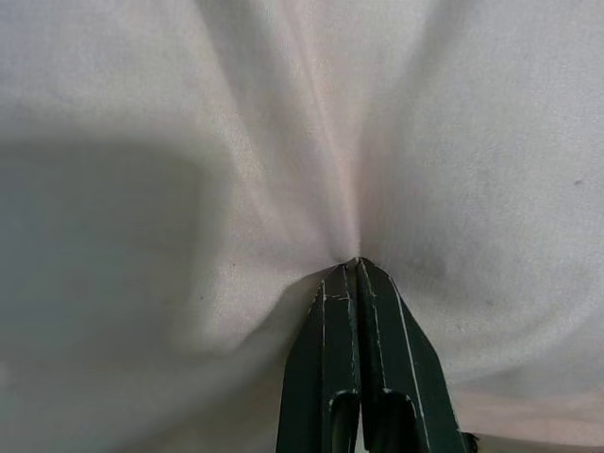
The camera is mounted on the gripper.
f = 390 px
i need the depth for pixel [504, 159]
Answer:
83 millimetres
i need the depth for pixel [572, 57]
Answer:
77 millimetres
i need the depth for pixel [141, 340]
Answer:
87 millimetres
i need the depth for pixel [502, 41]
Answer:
77 millimetres
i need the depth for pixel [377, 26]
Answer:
77 millimetres
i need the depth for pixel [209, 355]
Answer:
92 millimetres
